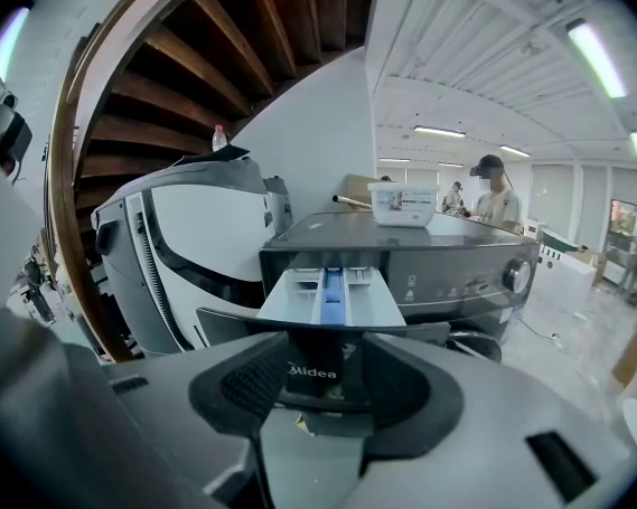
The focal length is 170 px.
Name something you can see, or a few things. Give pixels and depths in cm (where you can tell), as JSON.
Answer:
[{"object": "pale grey plastic detergent drawer", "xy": [291, 295]}, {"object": "dark grey washing machine", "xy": [458, 264], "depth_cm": 21.6}]

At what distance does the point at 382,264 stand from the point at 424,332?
143 millimetres

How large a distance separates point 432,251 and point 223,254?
488mm

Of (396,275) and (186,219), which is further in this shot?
(186,219)

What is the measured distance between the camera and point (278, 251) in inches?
10.25

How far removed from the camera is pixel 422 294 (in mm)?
236

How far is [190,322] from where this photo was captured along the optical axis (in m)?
0.440

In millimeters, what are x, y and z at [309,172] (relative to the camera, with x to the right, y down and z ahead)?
(-88, -776, 1506)

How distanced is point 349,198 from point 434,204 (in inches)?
45.32

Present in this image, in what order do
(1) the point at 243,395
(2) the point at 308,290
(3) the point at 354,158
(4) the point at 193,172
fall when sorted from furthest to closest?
(3) the point at 354,158
(4) the point at 193,172
(2) the point at 308,290
(1) the point at 243,395

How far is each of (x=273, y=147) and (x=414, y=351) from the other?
1792 mm

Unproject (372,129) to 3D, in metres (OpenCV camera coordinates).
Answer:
(0.506, -1.202, 1.347)

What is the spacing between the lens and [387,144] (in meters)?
3.997

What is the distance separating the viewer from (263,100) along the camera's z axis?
1224mm

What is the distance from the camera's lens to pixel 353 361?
0.341 ft

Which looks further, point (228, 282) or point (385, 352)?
point (228, 282)

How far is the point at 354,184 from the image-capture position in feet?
4.739

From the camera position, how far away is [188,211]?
376 millimetres
